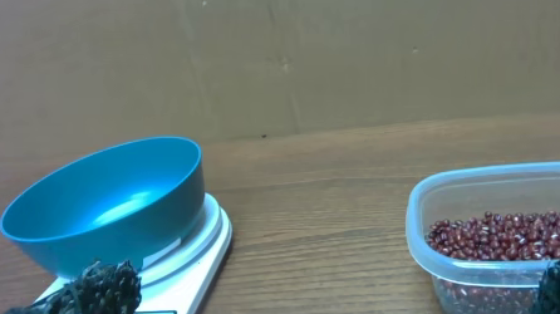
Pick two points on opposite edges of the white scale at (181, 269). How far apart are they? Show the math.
Physical span: about 5.7 cm
Edges: (143, 268), (202, 297)
Span in pixels = sqrt((202 - 143)^2 + (297 - 268)^2) = 66 px
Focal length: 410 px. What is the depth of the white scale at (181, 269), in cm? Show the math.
Distance = focal length * physical span / span in pixels = 410 * 5.7 / 66 = 35.4 cm
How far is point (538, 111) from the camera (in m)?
0.59
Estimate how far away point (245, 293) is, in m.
0.36
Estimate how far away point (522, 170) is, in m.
0.33
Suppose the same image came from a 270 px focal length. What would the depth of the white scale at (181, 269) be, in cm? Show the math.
Distance = focal length * physical span / span in pixels = 270 * 5.7 / 66 = 23.3 cm
